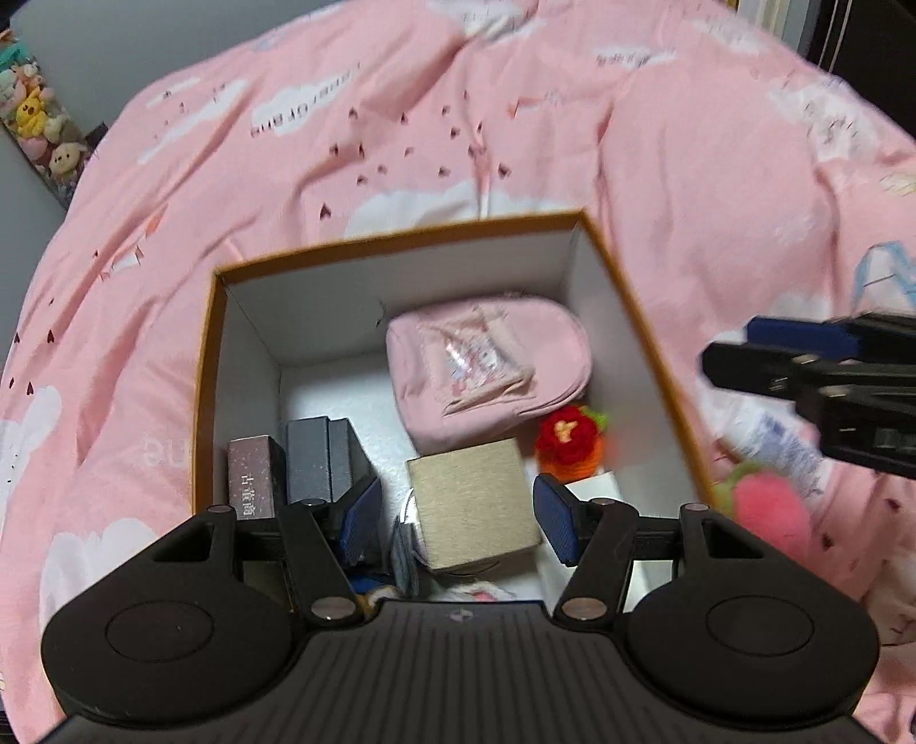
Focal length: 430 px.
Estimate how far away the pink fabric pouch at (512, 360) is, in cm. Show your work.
True size ≈ 12.2 cm
Edge pixels: (394, 389), (588, 342)
Apparent size = √((588 - 394)² + (389 - 342)²) = 200 px
Depth = focal length × true size / apparent size = 430 × 12.2 / 200 = 26.2 cm
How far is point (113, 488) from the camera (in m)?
0.186
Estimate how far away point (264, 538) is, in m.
0.087
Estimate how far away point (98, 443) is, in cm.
21.8
